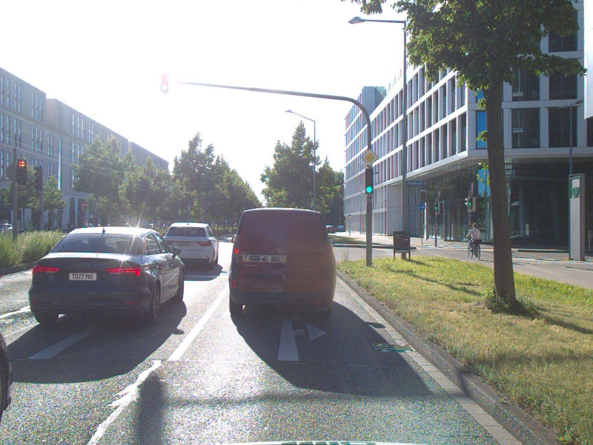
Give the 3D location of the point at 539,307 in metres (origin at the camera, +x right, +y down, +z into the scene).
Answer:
(4.49, 1.50, 11.05)

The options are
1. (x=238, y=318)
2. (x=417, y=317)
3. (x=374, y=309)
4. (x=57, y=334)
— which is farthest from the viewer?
(x=374, y=309)

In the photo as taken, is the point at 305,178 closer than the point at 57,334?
No

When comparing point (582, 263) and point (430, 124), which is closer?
point (582, 263)

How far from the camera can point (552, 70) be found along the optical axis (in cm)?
977

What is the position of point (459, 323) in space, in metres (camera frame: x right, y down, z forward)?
(2.33, 1.37, 8.53)

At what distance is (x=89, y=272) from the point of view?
26.6 ft

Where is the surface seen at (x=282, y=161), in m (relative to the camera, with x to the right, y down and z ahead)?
(-1.52, -6.38, 65.40)

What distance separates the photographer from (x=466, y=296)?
11.8 meters

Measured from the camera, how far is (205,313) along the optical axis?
33.2 feet

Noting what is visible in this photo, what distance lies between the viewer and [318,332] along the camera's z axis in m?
8.66

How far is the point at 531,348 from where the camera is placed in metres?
6.92

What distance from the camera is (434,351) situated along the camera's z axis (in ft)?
23.3

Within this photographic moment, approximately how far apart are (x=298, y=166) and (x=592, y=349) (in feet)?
186

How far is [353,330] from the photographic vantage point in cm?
900

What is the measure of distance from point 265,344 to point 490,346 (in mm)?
2819

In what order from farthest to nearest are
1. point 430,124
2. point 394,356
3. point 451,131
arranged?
point 430,124 → point 451,131 → point 394,356

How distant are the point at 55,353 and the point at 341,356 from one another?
132 inches

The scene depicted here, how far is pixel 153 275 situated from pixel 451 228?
1956 inches

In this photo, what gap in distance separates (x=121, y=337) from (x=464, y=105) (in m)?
42.9

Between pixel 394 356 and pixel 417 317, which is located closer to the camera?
pixel 394 356

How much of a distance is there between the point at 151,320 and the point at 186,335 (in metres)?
0.84

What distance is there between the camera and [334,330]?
8898 mm
